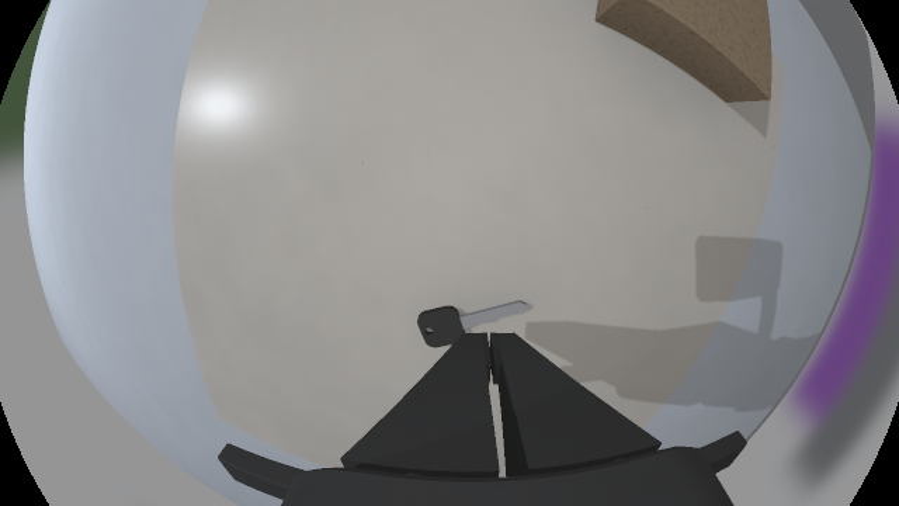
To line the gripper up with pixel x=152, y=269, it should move 23 cm to the left and 1 cm up.
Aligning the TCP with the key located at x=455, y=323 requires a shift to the left.
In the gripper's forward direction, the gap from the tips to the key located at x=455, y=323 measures 2 cm.
